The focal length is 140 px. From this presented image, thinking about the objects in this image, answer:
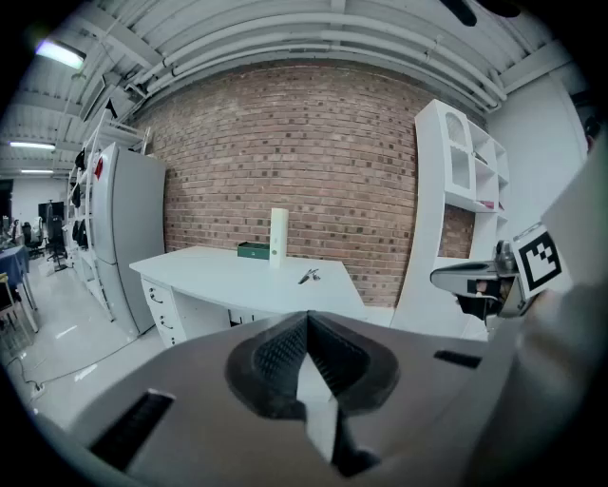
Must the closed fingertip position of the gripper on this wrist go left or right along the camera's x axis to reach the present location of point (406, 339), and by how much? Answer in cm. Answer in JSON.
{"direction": "right", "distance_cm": 4.3}

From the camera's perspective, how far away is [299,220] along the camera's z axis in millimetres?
1000

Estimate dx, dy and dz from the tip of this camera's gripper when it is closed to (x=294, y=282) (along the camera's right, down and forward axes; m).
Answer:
(-0.060, 0.121, 0.510)

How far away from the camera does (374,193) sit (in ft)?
3.100

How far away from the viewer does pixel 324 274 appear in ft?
2.445

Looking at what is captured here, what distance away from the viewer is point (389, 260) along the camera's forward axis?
1.022 m

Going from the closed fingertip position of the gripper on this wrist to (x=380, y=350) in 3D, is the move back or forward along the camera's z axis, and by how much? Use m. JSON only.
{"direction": "back", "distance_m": 0.057}

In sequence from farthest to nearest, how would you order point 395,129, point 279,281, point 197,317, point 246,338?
point 395,129, point 197,317, point 279,281, point 246,338

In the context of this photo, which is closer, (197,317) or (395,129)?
(197,317)

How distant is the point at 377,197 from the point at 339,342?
1.079 meters

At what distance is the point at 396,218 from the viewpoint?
967mm

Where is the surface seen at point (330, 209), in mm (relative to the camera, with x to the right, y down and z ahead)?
(164, -235, 979)

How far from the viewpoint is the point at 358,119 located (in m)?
0.850

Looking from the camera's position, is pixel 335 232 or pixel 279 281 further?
pixel 335 232

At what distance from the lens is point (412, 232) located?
38.49 inches

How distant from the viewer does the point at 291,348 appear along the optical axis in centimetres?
8.1

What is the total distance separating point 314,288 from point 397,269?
32.64 inches

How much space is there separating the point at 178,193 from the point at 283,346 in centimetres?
154.5

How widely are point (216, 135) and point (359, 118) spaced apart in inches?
45.06

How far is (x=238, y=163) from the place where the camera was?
941 millimetres

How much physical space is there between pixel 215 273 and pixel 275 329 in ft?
2.309

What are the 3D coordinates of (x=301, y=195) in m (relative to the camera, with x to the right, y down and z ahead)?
(-0.035, -0.334, 0.971)

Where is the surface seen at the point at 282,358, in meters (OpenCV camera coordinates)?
(-0.015, 0.069, 0.073)

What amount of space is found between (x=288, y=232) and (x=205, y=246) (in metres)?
0.727

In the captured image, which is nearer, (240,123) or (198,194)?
(240,123)

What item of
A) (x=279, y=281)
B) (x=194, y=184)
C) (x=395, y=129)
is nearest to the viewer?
(x=279, y=281)

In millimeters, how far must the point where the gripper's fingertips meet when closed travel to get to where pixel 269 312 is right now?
382
